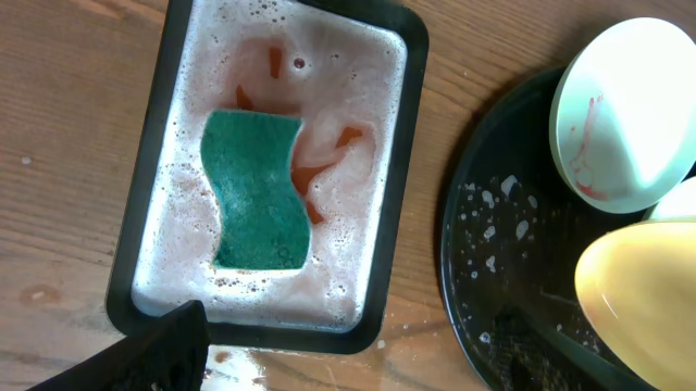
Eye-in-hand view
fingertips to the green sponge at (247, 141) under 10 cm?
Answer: No
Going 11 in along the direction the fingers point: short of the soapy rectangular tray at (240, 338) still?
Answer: No
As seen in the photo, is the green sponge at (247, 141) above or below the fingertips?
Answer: Above
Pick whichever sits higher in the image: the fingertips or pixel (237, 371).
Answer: The fingertips
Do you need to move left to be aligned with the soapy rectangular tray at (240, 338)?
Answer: Yes
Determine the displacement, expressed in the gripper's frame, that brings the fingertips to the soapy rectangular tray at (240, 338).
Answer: Left 8.2 cm, then down 14.1 cm, then forward 12.0 cm
